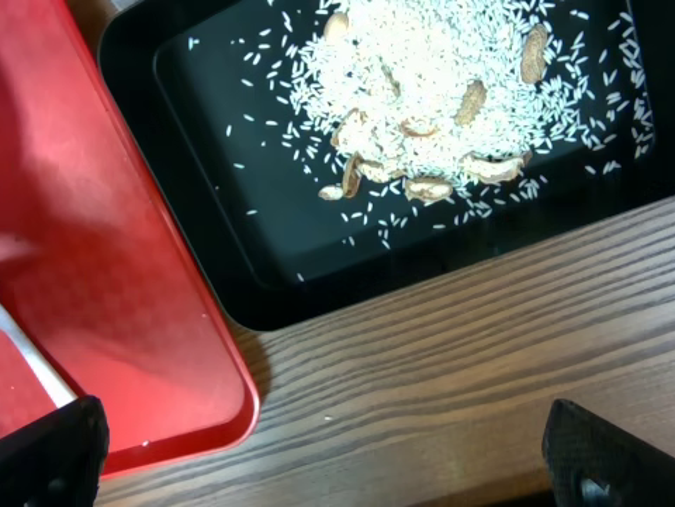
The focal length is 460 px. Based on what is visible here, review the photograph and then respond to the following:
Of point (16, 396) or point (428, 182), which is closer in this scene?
point (428, 182)

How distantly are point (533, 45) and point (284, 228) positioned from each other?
17.2 centimetres

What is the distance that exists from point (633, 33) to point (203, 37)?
229mm

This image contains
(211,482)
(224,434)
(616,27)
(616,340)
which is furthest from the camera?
(211,482)

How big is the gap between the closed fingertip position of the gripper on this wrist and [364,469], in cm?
28.9

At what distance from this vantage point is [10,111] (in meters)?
0.280

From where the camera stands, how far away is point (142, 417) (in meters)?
0.353

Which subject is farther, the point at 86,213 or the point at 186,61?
the point at 86,213

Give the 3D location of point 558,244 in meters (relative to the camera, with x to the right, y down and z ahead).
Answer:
(0.135, -0.006, 0.281)

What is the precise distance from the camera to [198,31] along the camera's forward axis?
254 mm

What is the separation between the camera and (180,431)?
1.164 ft

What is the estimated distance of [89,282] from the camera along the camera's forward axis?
0.316 m

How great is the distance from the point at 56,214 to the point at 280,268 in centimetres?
15.6

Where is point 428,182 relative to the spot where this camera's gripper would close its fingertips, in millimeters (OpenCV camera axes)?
(56, -76, 174)

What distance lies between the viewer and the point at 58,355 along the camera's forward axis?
34.0 cm

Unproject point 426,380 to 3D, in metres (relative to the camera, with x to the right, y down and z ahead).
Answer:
(0.062, 0.089, 0.320)

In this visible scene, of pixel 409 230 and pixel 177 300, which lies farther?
pixel 177 300

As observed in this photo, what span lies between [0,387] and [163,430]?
0.137 m

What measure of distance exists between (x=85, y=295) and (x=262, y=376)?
14.0cm

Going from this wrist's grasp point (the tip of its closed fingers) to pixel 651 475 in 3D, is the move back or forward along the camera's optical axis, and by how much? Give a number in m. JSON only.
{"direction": "back", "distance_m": 0.029}

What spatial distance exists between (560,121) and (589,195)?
0.145 ft

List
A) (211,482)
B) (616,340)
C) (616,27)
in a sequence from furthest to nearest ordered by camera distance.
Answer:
(211,482) → (616,340) → (616,27)

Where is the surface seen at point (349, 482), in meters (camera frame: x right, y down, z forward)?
(0.009, 0.179, 0.357)

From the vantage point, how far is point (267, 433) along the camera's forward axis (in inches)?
13.72

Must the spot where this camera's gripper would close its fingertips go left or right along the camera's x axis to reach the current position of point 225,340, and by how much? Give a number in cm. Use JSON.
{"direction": "left", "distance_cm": 7.4}

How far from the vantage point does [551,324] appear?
0.298 m

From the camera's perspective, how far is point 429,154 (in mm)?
263
